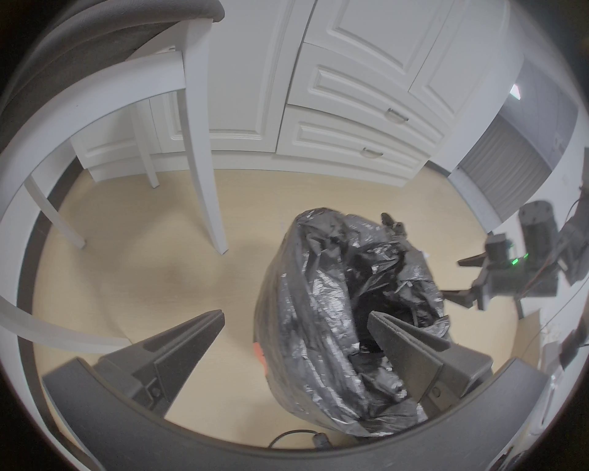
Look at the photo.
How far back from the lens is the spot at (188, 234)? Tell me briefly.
Depth: 38.0 centimeters.
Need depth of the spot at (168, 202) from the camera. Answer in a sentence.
I'd estimate 41.5 centimeters.
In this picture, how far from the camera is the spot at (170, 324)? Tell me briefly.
25.9 centimeters.
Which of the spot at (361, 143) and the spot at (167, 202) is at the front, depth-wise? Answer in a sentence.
The spot at (167, 202) is closest.
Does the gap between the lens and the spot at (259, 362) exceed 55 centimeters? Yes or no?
no
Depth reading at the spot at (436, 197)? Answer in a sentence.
It's roughly 100.3 centimeters from the lens.
